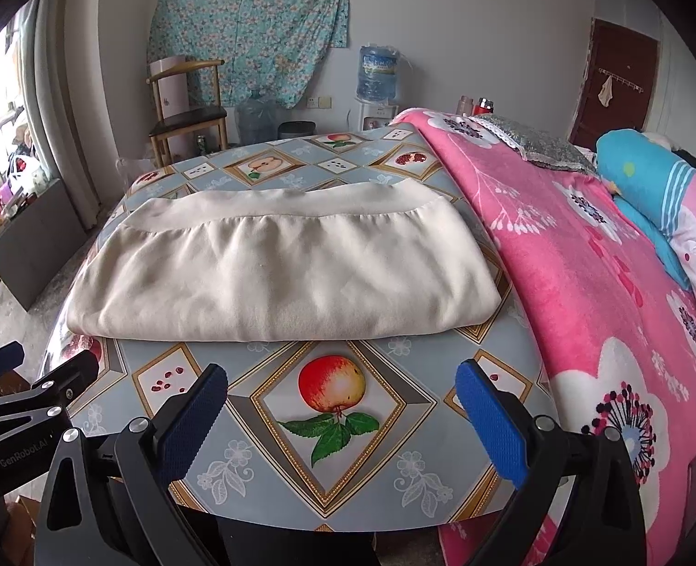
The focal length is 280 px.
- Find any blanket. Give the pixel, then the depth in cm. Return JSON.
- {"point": [572, 282], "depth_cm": 29.0}
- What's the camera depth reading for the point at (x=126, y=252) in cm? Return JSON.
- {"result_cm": 29.0}
